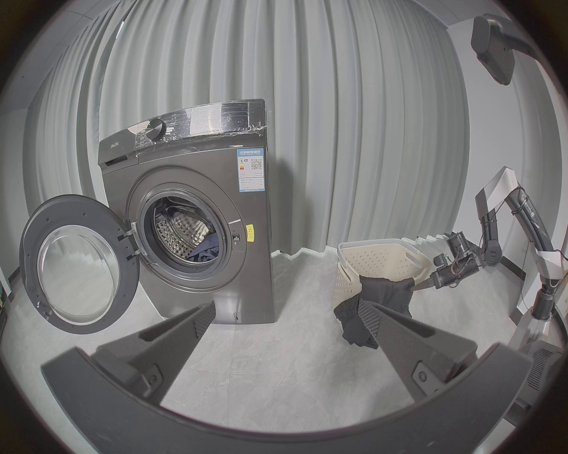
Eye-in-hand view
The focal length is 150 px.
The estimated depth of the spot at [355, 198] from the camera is 1083 mm.
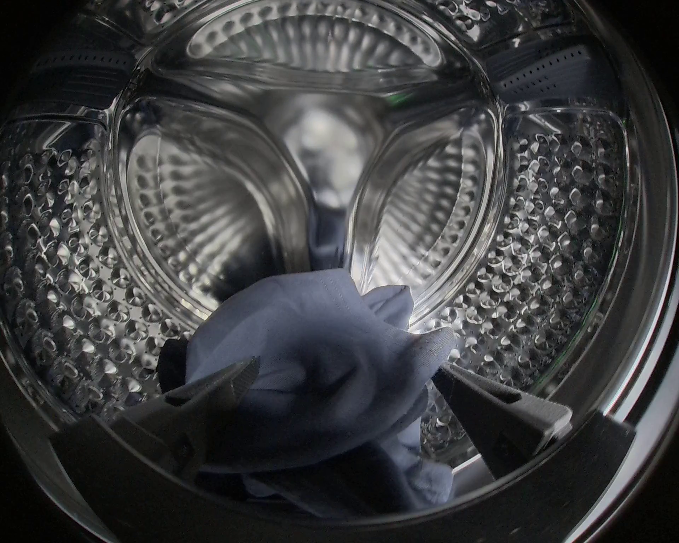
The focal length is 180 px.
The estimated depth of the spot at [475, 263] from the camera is 233 mm.
